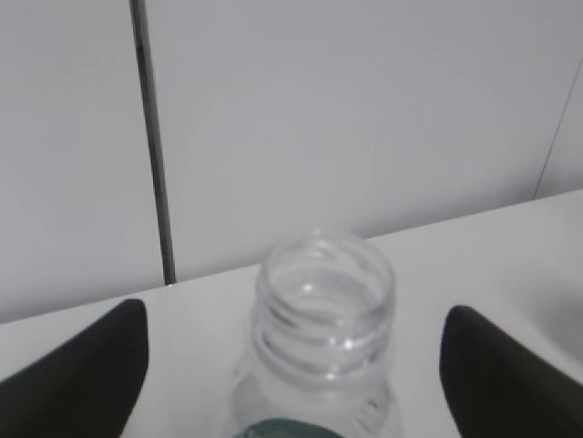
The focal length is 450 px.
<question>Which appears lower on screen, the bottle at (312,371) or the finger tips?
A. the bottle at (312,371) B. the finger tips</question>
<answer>A</answer>
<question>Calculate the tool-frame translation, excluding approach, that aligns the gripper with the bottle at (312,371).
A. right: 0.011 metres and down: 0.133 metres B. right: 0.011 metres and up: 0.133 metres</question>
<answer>A</answer>
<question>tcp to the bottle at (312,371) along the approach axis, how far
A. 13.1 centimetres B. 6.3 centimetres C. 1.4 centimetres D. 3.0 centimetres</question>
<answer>A</answer>
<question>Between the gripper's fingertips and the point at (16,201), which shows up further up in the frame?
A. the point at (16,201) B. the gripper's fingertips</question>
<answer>A</answer>
